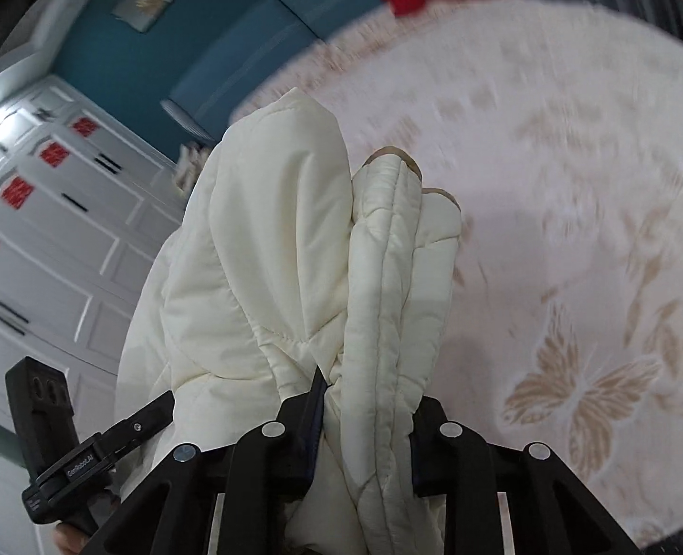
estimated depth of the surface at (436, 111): 45.0 centimeters
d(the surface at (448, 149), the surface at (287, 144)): 32.9 centimeters
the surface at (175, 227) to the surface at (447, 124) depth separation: 136.3 centimeters
